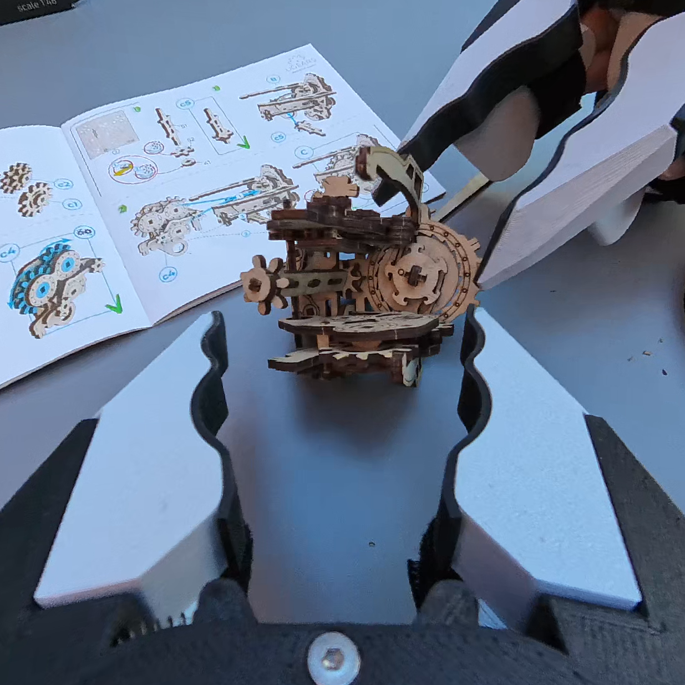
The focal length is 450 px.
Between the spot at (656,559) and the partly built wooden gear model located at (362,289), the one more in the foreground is the spot at (656,559).
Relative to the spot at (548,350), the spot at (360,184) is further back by 4 cm.
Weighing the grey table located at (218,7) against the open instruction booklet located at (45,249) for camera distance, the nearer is the open instruction booklet.
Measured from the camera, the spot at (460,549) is 7 cm away.
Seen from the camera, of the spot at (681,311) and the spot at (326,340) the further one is the spot at (681,311).
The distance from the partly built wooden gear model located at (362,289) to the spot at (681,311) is 15 cm.
